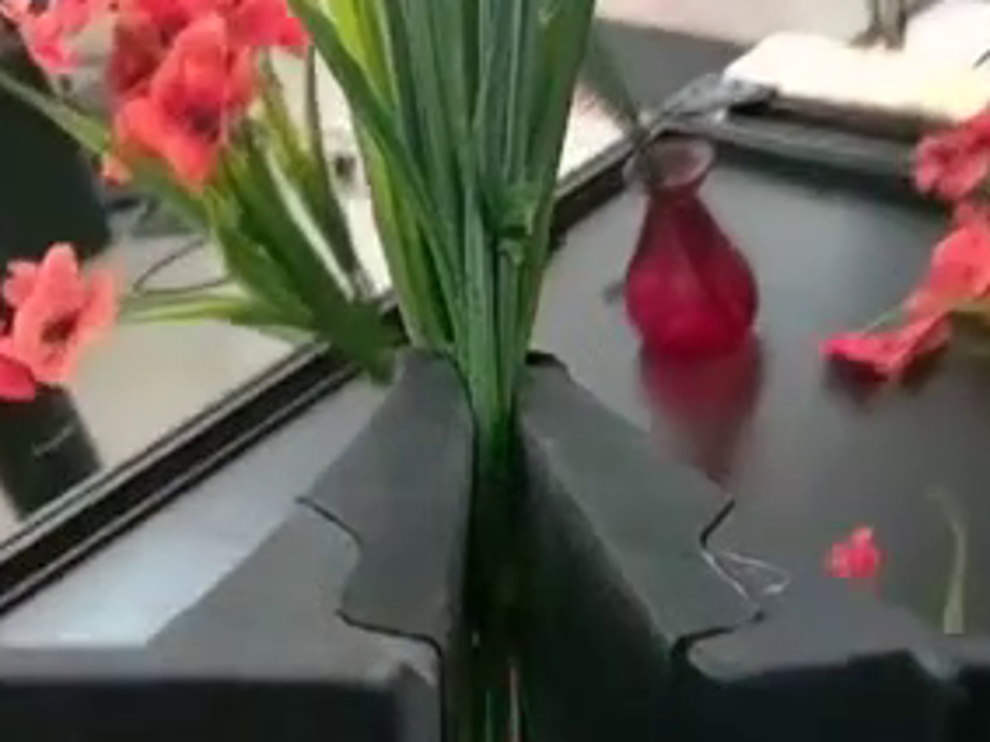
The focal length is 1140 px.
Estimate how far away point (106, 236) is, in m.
3.04
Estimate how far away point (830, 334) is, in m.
0.57
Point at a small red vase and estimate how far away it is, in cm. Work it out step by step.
Pixel: (694, 288)
Edge pixels: (690, 141), (690, 355)
Size in pixels = 355 - 141 = 214 px
Physical size ~ 10.9 cm
Distance from the camera = focal length * physical size / size in pixels = 1140 * 10.9 / 214 = 58.1 cm
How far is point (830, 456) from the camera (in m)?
0.50
